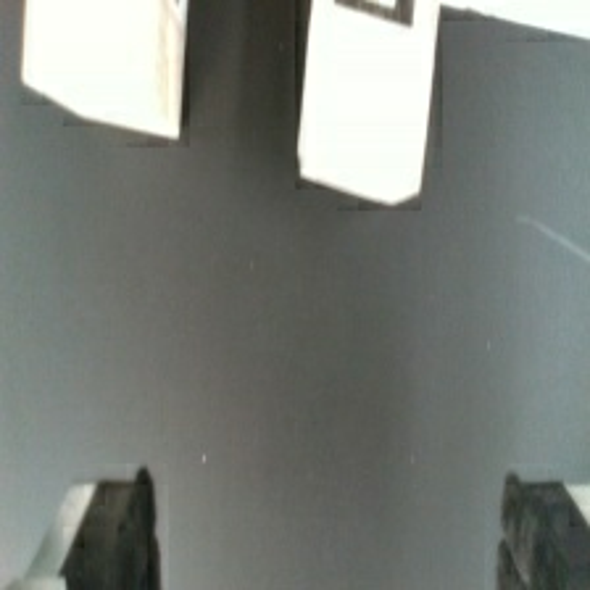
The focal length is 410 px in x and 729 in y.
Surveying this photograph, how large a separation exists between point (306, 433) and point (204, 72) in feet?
0.241

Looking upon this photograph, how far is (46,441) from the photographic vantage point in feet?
0.451

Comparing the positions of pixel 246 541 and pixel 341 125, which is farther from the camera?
pixel 246 541

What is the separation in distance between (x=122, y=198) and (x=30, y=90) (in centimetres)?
3.6

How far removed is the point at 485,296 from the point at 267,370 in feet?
0.234

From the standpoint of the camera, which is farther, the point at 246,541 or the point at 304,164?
the point at 246,541

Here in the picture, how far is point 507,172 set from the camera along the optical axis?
13.2 centimetres

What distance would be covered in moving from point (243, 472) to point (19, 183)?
0.090 meters

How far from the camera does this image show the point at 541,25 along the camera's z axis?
0.428 ft

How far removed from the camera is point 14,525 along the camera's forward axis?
138 mm

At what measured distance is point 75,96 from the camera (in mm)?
109

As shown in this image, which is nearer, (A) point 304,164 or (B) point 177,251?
(A) point 304,164

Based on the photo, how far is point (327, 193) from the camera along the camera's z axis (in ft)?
0.438

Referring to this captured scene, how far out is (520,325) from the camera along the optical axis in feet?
0.437

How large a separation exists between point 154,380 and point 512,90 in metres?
0.126

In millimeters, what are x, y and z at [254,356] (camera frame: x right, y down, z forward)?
(-15, 12, 135)

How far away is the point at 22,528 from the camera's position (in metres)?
0.138

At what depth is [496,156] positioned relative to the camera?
132mm

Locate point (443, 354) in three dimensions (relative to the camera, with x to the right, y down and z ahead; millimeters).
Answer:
(46, 12, 134)

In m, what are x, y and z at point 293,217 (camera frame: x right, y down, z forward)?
(-0.002, -0.013, 0.134)
